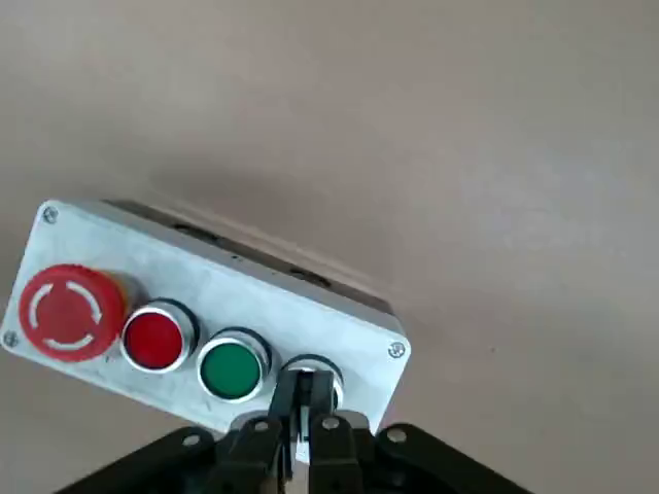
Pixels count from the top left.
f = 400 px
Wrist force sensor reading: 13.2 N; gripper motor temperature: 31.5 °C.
At what distance from the camera does the green button at (x=231, y=368) appear? Tell me briefly.
About 6.2 inches from the camera.
how much deeper in the frame is the spot at pixel (x=448, y=97) than the big red mushroom button at (x=64, y=313)
Tell me briefly.
2.8 inches, approximately.
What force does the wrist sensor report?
13.2 N
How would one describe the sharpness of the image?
Slightly soft
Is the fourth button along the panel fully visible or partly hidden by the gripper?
Partly hidden
Could you work out the distance between the control box at (x=339, y=327) and the big red mushroom button at (x=64, y=313)? Tell me briefly.
Around 4.2 inches.
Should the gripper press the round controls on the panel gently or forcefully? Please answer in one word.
Gently
How much distance separates the camera from the control box at (x=339, y=327)? Tell me briefly.
6.6 inches.
